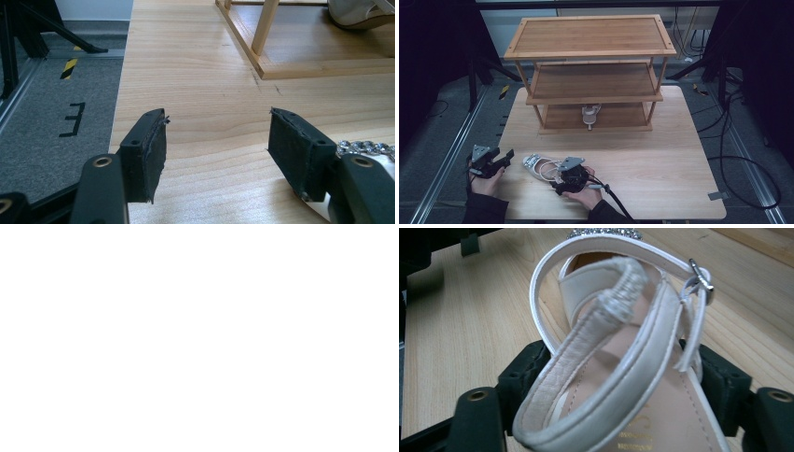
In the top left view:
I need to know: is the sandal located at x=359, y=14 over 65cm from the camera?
Nope
